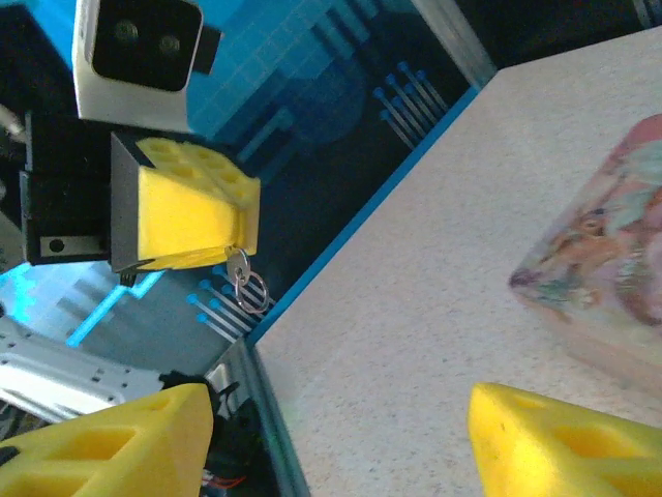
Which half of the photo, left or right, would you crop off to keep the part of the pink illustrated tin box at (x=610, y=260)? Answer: left
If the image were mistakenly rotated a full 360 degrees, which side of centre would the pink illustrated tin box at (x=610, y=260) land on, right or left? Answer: right
